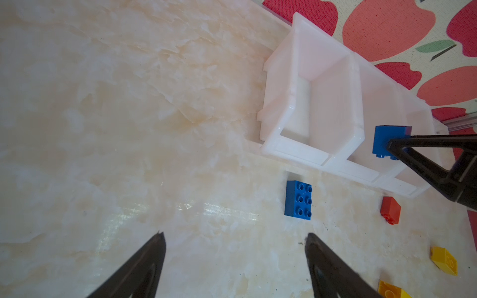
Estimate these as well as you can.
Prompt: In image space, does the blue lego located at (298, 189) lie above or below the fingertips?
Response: above

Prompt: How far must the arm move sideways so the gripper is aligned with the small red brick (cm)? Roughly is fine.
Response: right: 31 cm

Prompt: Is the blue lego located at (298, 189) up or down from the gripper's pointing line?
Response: down

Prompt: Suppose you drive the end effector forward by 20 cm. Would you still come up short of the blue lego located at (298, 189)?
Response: no

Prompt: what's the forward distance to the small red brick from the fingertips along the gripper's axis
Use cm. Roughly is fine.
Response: ~18 cm

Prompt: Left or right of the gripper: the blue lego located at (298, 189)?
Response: right

